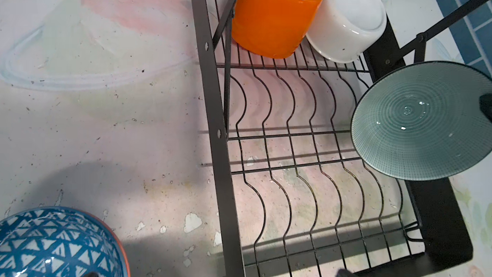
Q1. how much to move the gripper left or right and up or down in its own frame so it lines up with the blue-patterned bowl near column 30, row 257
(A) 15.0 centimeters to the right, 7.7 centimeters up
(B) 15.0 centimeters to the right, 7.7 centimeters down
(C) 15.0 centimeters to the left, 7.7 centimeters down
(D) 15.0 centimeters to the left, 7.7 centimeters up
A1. C

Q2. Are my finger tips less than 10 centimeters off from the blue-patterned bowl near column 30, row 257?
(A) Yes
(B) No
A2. B

